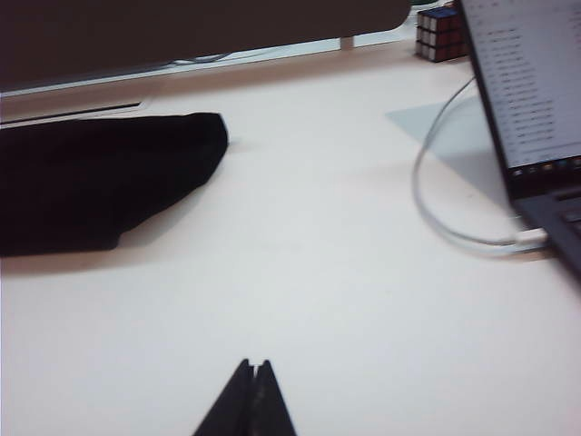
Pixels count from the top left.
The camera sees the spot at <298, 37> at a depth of 66 cm.
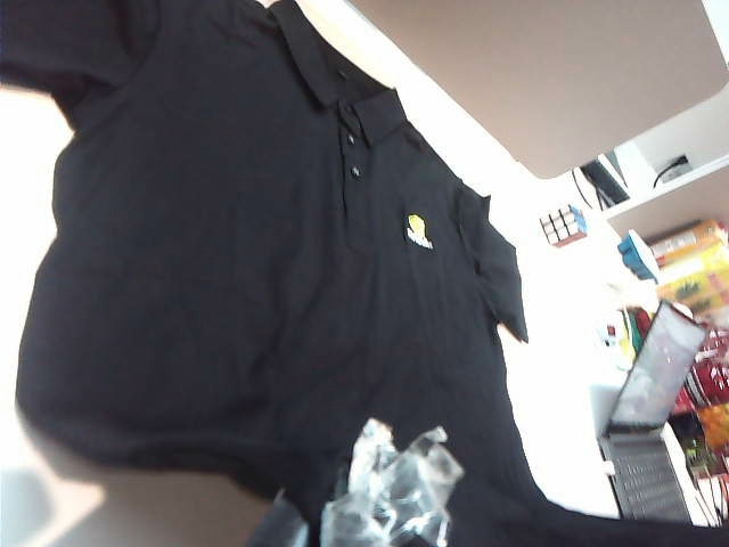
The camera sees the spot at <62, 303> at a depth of 27 cm.
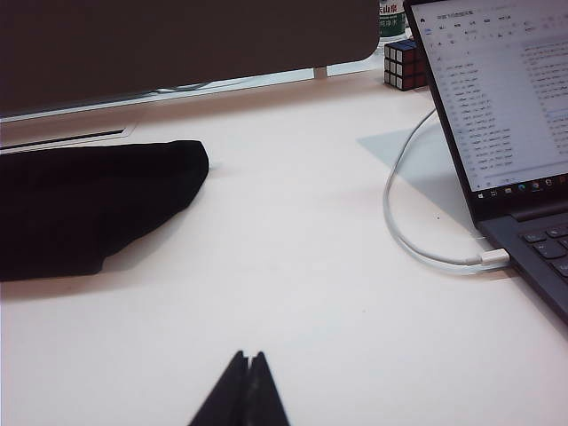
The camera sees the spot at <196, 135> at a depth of 56 cm.
